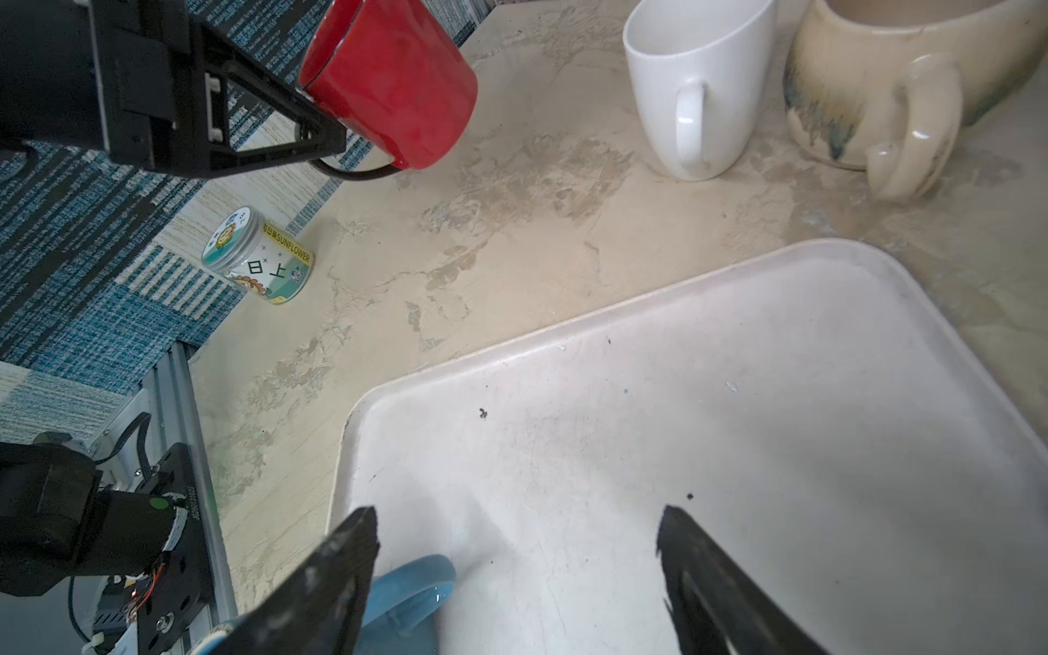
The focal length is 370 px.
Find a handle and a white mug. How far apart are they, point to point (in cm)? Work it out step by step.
Handle: at (693, 91), depth: about 19.9 cm
White mug: at (700, 124), depth: about 19.7 cm
Offset in the image plane: about 1.7 cm
Depth offset = 19.9 - 19.7 = 0.2 cm
Straight-line distance = sqrt(offset in the image plane^2 + depth offset^2) = sqrt(1.7^2 + 0.2^2) = 1.7 cm
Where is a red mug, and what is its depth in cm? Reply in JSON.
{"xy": [387, 73], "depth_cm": 21.0}
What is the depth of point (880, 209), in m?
0.217
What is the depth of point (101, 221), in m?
0.465
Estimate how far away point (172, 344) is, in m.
0.566
